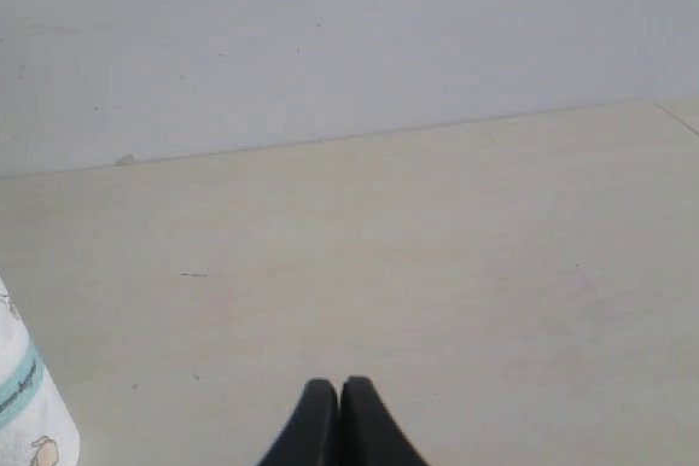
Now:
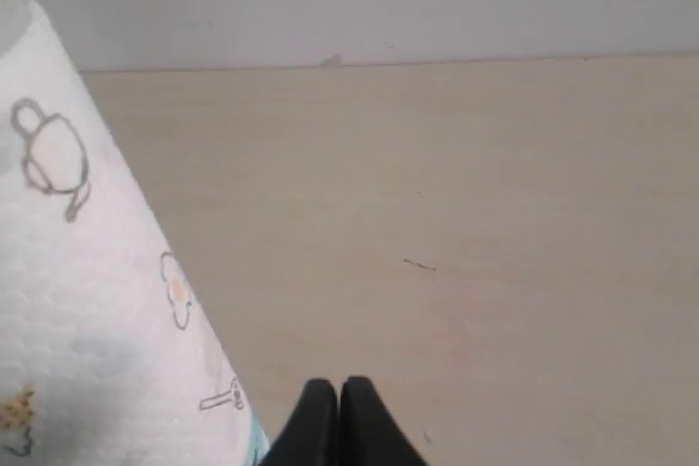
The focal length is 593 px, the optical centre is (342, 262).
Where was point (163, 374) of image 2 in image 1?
out of view
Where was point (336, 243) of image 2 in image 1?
[126, 273]
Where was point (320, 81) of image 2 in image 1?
[117, 174]
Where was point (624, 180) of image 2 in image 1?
[346, 206]
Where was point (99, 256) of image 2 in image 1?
out of view
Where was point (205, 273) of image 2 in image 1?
hidden
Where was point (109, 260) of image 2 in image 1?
out of view
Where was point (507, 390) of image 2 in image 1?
[258, 337]
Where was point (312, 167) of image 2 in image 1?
[107, 228]
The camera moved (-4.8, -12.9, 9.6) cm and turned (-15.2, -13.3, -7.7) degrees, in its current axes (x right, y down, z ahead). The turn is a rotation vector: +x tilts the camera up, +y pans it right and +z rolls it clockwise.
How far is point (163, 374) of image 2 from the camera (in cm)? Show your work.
In image 1: out of view, so can't triangulate
Estimated depth ≈ 17.3 cm
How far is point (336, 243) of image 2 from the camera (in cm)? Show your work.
In image 1: (126, 273)
Lens distortion: small
Corrected for the turn = (126, 273) rotated by (15.2, 13.3, 7.7) degrees = (279, 96)
Parallax in y = 96 − 243 = -147 px
Pixels from centre = 96 − 262 = -166 px
Depth = (focal length × move down − pixels from centre × move ahead) ÷ parallax = (593 × (-12.9) − (-166) × 9.6) ÷ (-147) = (-7649.7 − (-1593.6)) ÷ (-147) = -6056.1 ÷ (-147) = 41.2 cm
